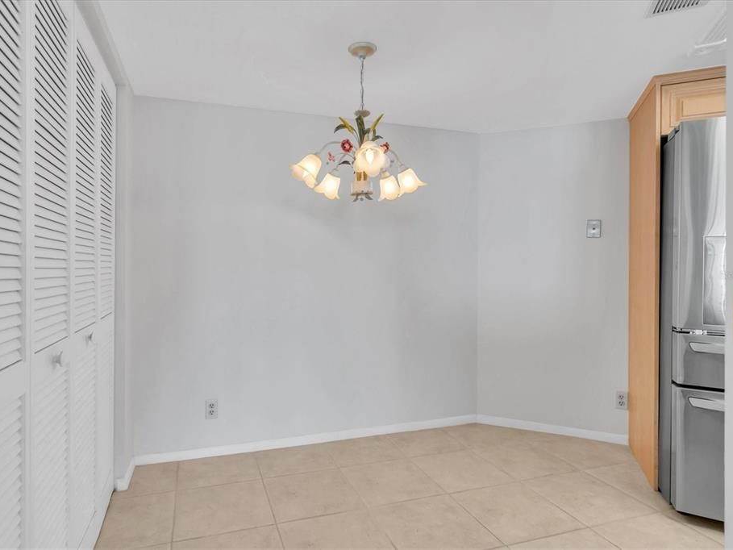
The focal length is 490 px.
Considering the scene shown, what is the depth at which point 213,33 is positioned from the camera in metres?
2.21

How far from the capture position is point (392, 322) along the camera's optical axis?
3589 mm

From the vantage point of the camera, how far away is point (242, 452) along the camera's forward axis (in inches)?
124

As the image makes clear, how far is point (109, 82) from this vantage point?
7.89 ft

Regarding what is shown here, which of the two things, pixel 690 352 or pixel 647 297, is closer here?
pixel 690 352

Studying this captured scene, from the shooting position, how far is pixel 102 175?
230 centimetres

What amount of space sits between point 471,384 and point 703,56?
252cm

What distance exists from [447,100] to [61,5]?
2.15 m

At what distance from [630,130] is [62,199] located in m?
3.39

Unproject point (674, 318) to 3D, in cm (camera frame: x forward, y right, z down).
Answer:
(253, 156, 22)

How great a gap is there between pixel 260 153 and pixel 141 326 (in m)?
1.32

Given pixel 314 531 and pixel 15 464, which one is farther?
pixel 314 531

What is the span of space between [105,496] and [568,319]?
10.2 feet

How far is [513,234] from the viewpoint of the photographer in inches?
148

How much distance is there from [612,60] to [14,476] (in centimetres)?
296

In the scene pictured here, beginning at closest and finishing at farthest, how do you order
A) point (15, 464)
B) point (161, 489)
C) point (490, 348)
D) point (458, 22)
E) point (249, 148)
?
1. point (15, 464)
2. point (458, 22)
3. point (161, 489)
4. point (249, 148)
5. point (490, 348)

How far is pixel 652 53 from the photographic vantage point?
2.44m

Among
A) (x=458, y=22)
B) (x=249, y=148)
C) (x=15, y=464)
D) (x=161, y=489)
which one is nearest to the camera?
(x=15, y=464)

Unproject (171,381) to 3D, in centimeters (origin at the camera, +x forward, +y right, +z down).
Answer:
(300, -121, 66)

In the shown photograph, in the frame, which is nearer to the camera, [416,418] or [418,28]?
[418,28]

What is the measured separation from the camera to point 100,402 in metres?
2.22

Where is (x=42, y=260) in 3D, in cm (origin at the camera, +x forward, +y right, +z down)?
(139, -93, -4)

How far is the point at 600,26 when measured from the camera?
86.0 inches
